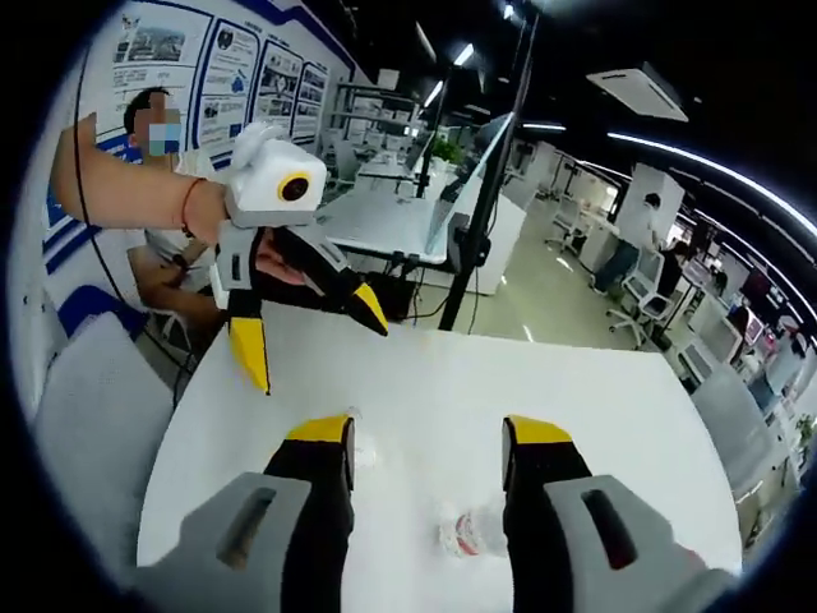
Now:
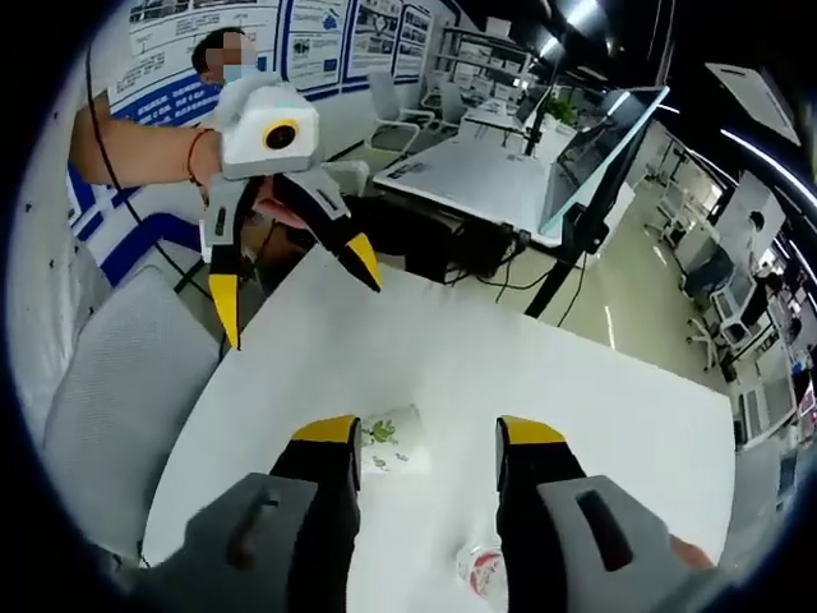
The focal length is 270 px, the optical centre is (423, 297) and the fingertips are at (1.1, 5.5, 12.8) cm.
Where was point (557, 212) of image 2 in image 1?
[438, 234]
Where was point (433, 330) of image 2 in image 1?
[361, 354]
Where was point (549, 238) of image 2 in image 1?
[435, 255]
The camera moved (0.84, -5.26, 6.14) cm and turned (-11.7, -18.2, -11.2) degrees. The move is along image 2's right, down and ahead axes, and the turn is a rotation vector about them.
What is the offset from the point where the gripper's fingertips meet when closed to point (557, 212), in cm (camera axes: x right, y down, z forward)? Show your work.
Same point in image 1: (438, 234)
Lens distortion: too large to triangulate
Depth ≈ 27.2 cm
Right of the camera ≈ 15.4 cm
Down from the camera ≈ -9.8 cm
Offset = (right, down, depth) - fingertips = (15.4, -9.8, 27.2) - (1.1, 5.5, 12.8) = (14.3, -15.3, 14.4) cm
Would closing now pinch that exact spot? no
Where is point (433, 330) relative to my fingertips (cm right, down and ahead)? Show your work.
Same point in image 1: (361, 354)
Lens distortion: small
With the camera's turn undone = (361, 354) rotated by (11.7, 18.2, 11.2) degrees = (444, 293)
Disparity in y = 293 - 330 = -37 px
Pixels from centre = 293 - 297 = -4 px
Depth = (focal length × move down - pixels from centre × move ahead) / disparity = (270 × (-5.26) - (-4) × 6.14) / (-37) = (-1420.2 - (-24.56)) / (-37) = -1395.64 / (-37) = 37.7 cm
Right of the camera = (x - centre x) × depth / focal length = (433 - 423) × 37.7 / 270 = 1.4 cm
Down from the camera = (y - centre y) × depth / focal length = (330 - 297) × 37.7 / 270 = 4.6 cm
Offset = (right, down, depth) - fingertips = (1.4, 4.6, 37.7) - (1.1, 5.5, 12.8) = (0.3, -0.9, 24.9) cm
Would closing now pinch that exact spot? no
